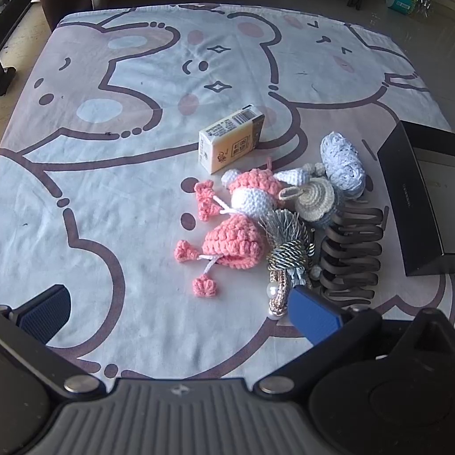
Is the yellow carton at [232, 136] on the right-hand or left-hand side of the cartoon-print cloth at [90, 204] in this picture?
right
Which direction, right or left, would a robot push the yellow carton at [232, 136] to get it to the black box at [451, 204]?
right
